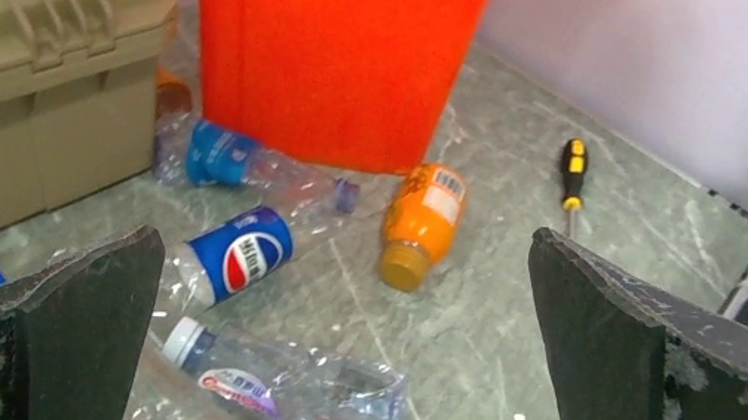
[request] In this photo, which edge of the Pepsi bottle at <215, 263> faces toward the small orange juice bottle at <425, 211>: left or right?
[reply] right
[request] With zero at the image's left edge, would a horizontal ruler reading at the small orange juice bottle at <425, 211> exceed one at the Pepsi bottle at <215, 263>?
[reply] yes
